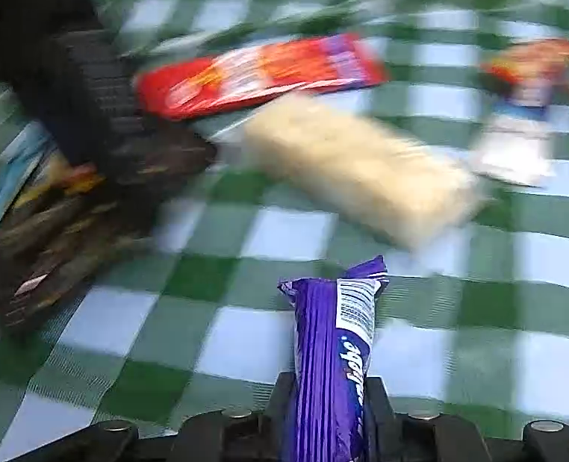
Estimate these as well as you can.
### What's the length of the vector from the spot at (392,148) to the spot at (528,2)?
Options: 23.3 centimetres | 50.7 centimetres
23.3 centimetres

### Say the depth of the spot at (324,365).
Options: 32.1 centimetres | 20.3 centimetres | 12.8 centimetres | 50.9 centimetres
12.8 centimetres

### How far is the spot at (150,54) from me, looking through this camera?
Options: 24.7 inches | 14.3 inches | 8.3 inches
14.3 inches

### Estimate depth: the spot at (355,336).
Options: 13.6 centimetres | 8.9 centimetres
13.6 centimetres

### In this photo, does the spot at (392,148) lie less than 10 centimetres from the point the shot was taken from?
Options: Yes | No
No

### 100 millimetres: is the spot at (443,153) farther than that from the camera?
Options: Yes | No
Yes

